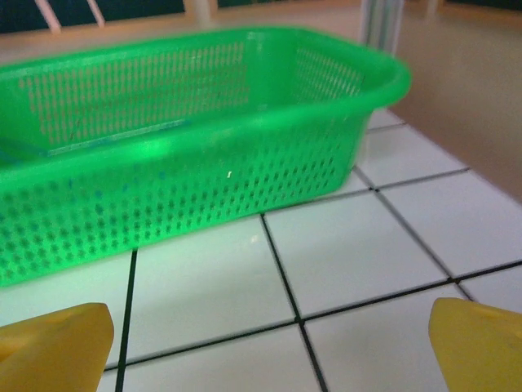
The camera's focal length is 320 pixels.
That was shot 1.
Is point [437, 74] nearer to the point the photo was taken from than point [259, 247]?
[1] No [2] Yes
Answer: 1
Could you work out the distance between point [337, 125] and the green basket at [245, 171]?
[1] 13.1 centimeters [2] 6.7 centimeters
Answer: 2
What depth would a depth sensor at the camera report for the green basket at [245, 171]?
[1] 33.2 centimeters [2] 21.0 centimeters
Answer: 2
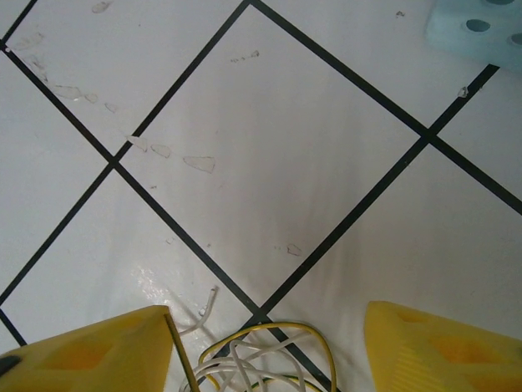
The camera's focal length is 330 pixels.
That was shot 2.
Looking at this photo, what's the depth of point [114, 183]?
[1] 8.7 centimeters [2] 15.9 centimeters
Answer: 2
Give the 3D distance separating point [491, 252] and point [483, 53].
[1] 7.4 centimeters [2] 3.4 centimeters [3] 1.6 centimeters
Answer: 1
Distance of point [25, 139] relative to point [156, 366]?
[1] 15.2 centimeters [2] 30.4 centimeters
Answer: 1
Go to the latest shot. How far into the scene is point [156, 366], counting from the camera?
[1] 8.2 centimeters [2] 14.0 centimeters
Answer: 1
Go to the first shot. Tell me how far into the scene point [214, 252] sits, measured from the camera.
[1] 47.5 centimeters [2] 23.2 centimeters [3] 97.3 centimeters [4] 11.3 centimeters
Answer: 2
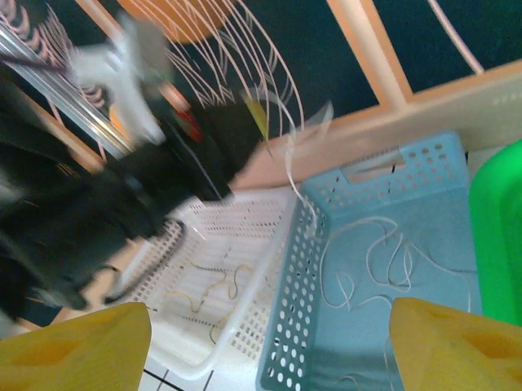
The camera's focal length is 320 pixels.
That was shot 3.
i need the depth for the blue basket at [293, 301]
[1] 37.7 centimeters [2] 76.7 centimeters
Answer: 1
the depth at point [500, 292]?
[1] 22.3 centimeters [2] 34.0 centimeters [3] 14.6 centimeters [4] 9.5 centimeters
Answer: 1
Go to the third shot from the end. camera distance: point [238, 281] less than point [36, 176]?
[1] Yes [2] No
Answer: 2
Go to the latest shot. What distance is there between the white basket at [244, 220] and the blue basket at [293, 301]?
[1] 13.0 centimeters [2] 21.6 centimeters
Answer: 2
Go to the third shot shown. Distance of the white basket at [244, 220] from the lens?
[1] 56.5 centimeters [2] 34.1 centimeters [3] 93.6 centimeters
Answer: 1
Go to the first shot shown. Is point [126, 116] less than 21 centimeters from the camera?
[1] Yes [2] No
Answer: 2
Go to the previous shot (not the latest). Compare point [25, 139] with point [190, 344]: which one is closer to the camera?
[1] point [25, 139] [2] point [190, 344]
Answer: 2
